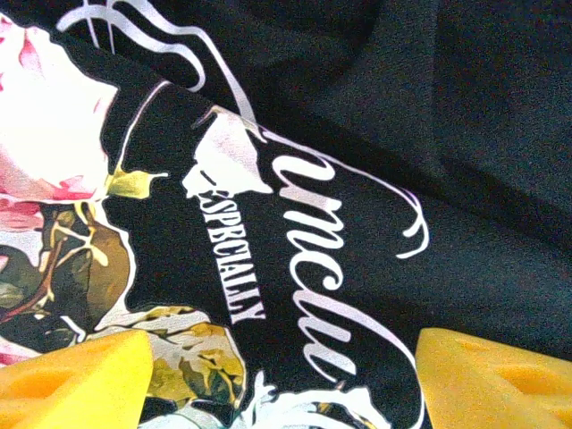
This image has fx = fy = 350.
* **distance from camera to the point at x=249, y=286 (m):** 0.102
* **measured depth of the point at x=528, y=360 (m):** 0.071
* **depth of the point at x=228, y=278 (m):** 0.102
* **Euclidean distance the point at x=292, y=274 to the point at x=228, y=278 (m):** 0.019
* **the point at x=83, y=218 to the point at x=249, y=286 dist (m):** 0.055
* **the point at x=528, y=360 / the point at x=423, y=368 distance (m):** 0.026
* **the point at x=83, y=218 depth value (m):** 0.106
